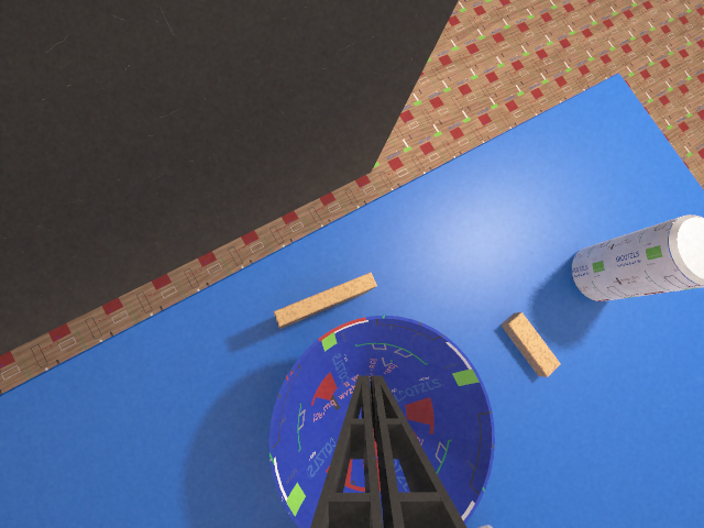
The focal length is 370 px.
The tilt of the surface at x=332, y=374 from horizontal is 52 degrees.
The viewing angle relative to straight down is 16 degrees.
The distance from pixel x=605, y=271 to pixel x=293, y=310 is 327 mm.
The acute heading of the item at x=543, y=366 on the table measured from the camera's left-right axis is 54 degrees.
